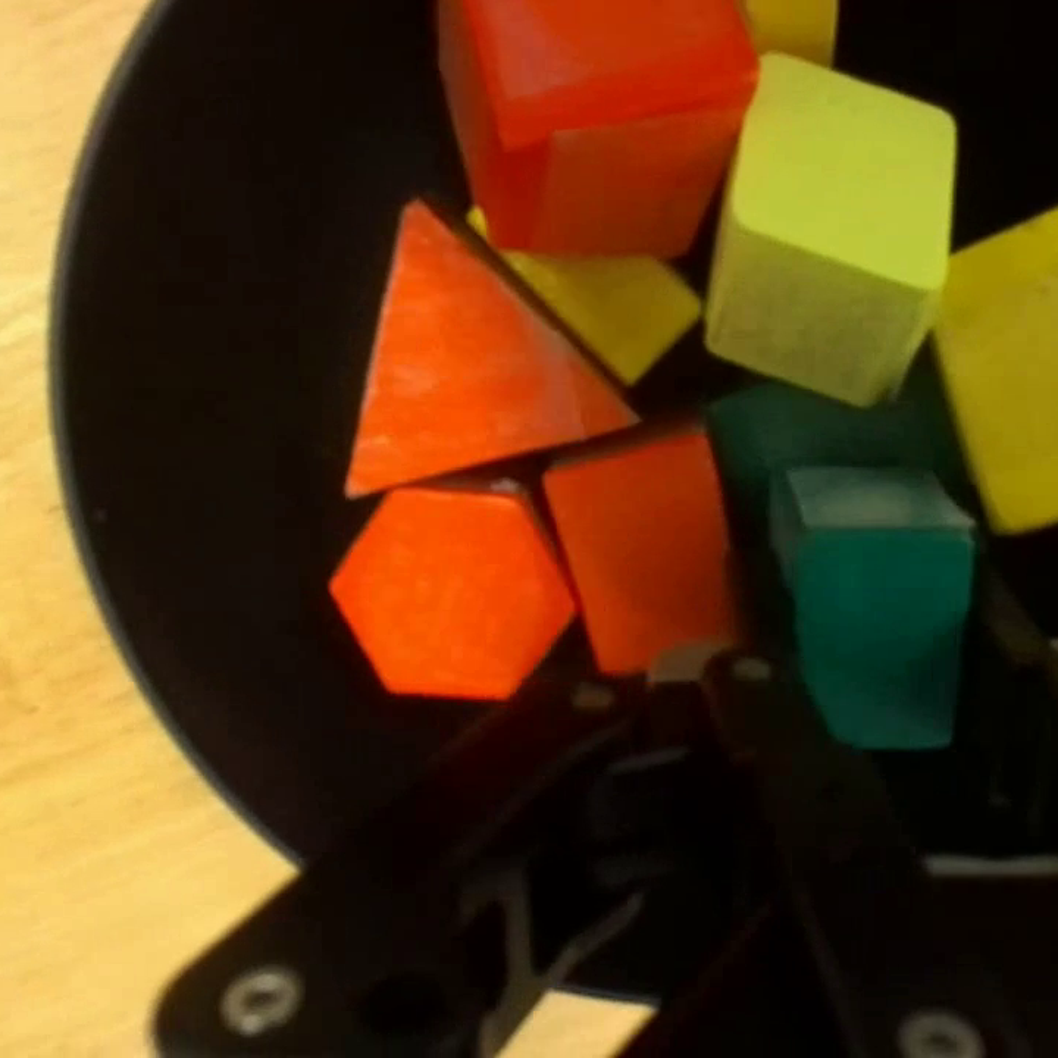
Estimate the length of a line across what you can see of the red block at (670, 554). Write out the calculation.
Real size ≈ 2.5 cm
Endpoints: (576, 585), (727, 536)
Apparent size = √((727 - 576)² + (585 - 536)²) = 159 px
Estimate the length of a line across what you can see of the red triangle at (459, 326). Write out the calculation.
Real size ≈ 3.9 cm
Endpoints: (428, 202), (493, 462)
Apparent size = √((493 - 428)² + (462 - 202)²) = 268 px
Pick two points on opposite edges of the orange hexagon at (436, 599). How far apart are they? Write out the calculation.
Real size ≈ 3.6 cm
Endpoints: (357, 641), (548, 542)
Apparent size = √((548 - 357)² + (641 - 542)²) = 215 px
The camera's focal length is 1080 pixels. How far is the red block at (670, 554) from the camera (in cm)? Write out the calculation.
Depth = focal length × real size / apparent size = 1080 × 2.5 / 159 = 17.0 cm
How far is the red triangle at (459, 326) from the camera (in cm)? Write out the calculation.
Depth = focal length × real size / apparent size = 1080 × 3.9 / 268 = 15.7 cm
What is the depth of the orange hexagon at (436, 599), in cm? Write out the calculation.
Depth = focal length × real size / apparent size = 1080 × 3.6 / 215 = 18.1 cm
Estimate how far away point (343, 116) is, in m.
0.16
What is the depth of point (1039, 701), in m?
0.12
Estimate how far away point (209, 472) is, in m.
0.17
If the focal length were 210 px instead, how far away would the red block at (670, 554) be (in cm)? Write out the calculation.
Depth = focal length × real size / apparent size = 210 × 2.5 / 159 = 3.3 cm
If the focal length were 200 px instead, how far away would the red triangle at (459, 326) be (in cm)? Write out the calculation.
Depth = focal length × real size / apparent size = 200 × 3.9 / 268 = 2.9 cm
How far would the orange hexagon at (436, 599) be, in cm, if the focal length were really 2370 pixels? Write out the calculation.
Depth = focal length × real size / apparent size = 2370 × 3.6 / 215 = 39.7 cm
